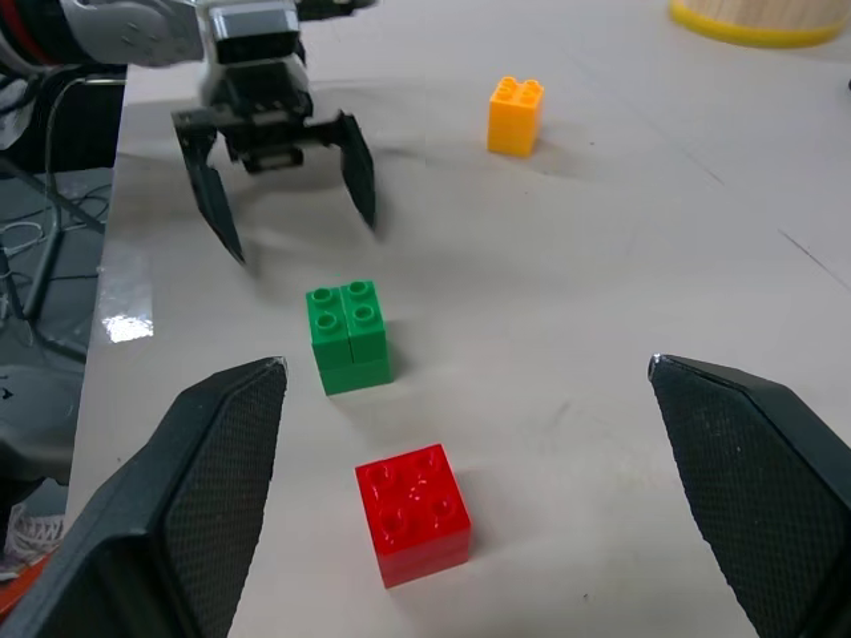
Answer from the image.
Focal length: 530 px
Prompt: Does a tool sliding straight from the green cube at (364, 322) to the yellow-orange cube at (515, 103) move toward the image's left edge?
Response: no

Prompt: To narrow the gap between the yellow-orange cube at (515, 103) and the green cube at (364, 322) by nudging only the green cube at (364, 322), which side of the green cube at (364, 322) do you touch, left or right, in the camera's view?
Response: left

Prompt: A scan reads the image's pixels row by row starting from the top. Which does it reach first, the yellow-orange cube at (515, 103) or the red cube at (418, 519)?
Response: the yellow-orange cube

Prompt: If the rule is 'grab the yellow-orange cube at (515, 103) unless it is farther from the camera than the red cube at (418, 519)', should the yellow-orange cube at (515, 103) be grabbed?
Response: no

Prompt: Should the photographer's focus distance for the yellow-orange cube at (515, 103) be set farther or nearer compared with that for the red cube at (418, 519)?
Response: farther

